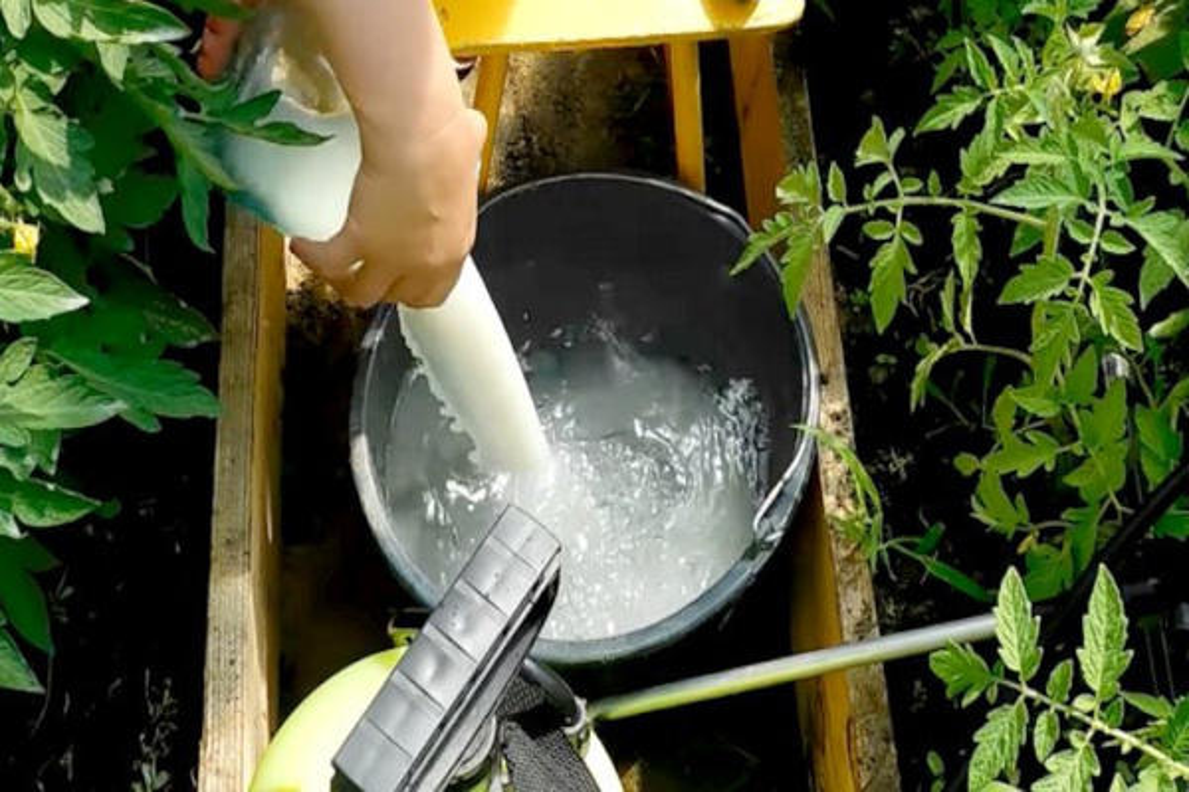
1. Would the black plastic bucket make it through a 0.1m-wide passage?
No.
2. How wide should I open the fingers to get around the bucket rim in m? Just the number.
0.28
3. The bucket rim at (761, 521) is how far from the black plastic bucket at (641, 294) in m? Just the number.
0.25
